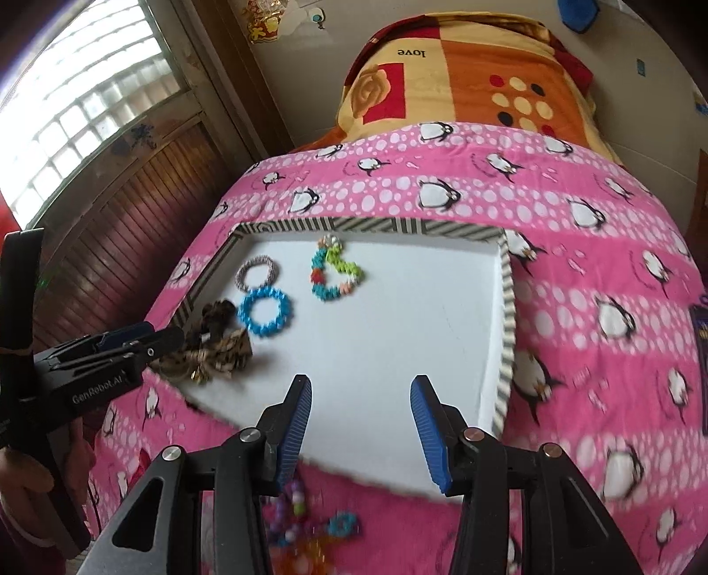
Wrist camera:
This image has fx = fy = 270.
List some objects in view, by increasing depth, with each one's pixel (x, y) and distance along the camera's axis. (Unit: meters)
- multicolored beaded bracelet: [290, 522]; 0.157 m
- leopard print bow: [231, 354]; 0.235 m
- white tray: [434, 300]; 0.236 m
- blue beaded bracelet: [276, 325]; 0.257 m
- multicolored beaded bracelet: [330, 247]; 0.302 m
- grey beaded bracelet: [239, 276]; 0.315 m

